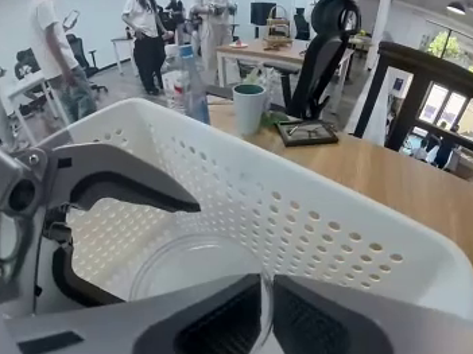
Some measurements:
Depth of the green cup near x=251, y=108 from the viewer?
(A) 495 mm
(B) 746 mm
A
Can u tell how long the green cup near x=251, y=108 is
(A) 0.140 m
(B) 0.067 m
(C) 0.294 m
A
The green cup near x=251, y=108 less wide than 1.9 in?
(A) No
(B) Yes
A
